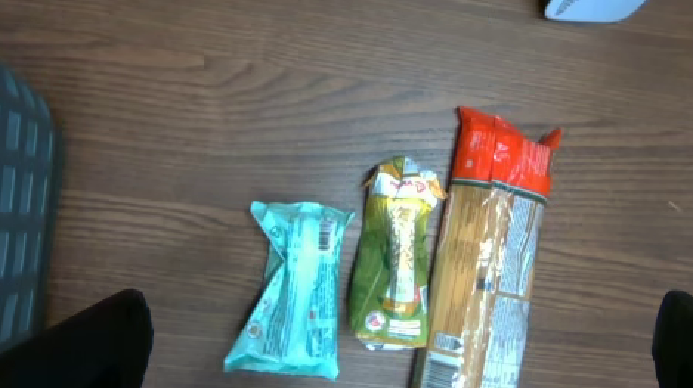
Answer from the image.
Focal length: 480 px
gripper-frame in-plane fingertip move to the long packet seen at 467,373	Right: 53 millimetres, down: 229 millimetres.
end effector tip to the pale green packet seen at 285,344 distance	276 millimetres.
depth reading for the long packet seen at 467,373	349 millimetres.
